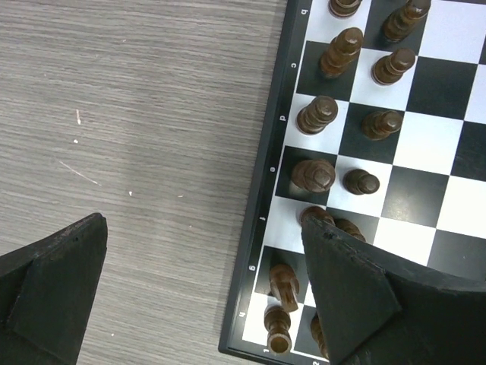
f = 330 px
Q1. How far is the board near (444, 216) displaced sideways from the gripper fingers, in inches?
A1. Right 5.5 in

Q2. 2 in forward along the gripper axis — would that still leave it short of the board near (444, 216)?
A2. No

